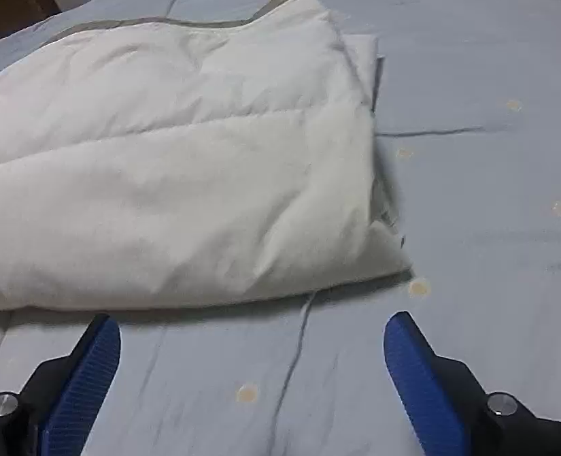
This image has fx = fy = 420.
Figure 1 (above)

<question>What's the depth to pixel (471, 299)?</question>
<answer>About 21.9 centimeters.</answer>
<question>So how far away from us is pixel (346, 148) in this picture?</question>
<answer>About 22.5 centimeters.</answer>
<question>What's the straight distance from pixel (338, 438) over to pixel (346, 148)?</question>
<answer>About 15.3 centimeters.</answer>
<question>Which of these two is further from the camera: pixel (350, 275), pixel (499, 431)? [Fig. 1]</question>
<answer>Pixel (350, 275).</answer>
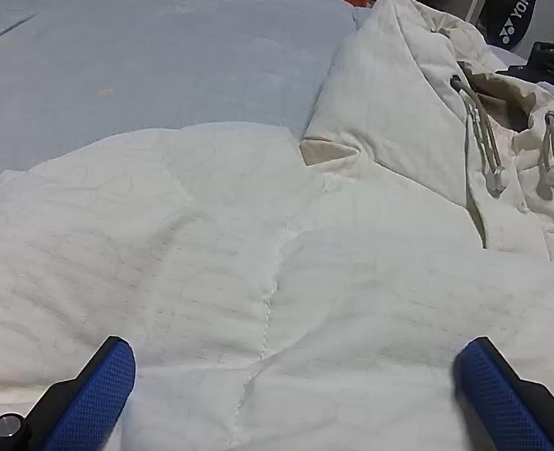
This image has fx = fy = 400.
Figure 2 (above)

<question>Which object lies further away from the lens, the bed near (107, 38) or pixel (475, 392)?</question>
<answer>The bed near (107, 38).</answer>
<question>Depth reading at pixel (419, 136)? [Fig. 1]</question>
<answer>About 30.7 centimeters.</answer>
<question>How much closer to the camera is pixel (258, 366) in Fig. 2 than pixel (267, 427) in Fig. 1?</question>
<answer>8.5 centimeters.</answer>
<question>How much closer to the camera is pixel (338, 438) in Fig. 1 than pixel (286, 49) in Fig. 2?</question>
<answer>24.9 centimeters.</answer>
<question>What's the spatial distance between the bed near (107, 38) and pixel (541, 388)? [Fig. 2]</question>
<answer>About 49.2 centimeters.</answer>
